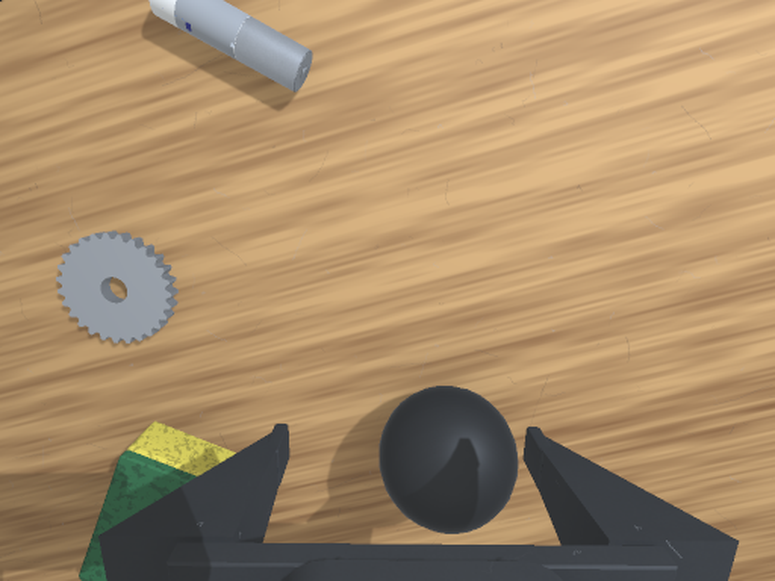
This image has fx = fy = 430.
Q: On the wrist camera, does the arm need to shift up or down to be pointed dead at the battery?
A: Camera frame says up.
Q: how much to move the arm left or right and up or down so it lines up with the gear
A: Shift 0.153m left and 0.031m up.
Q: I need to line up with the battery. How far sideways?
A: Roughly 0.067m left for the battery.
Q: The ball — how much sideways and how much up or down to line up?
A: That's 0.019m right and 0.024m down.
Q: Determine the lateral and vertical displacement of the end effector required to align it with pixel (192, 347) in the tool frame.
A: 0.112m left and 0.000m up should do it.
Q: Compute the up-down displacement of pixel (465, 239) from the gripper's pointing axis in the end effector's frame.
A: Moving 0.059m up aligns it.
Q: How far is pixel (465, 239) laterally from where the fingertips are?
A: 0.033m right, more or less.
